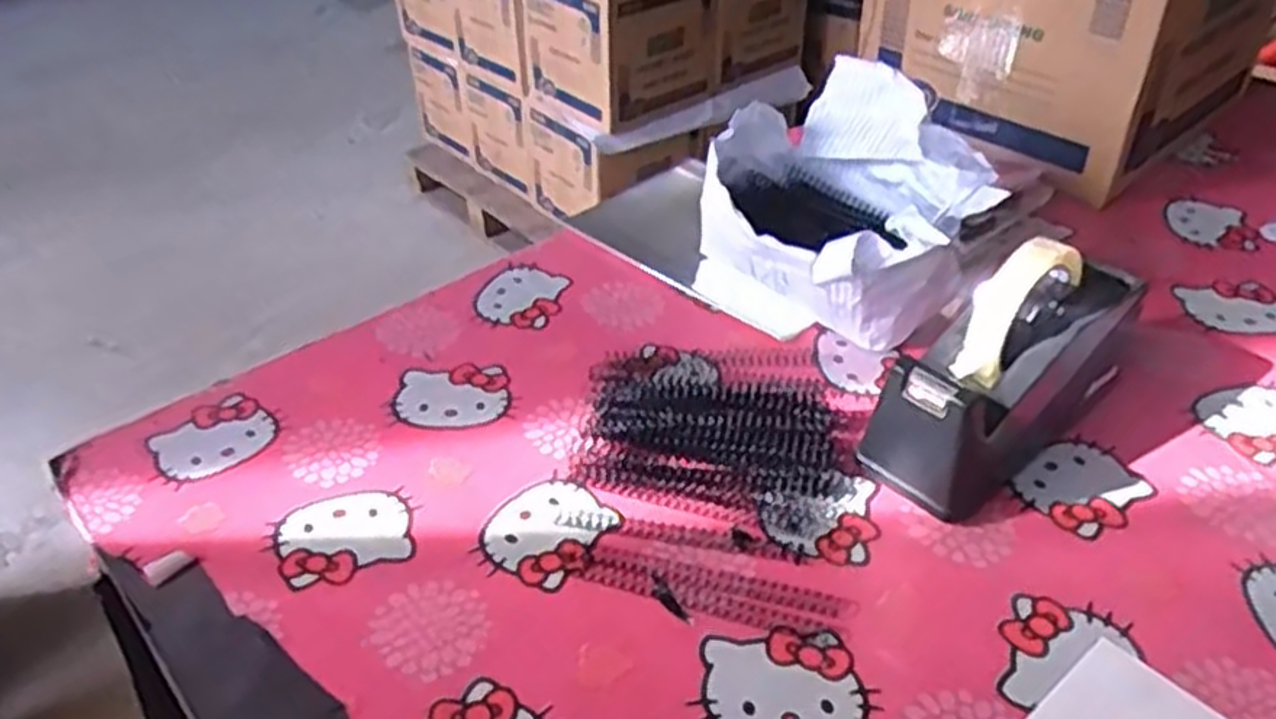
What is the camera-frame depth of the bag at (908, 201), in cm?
75.5
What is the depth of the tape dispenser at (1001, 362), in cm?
62.0
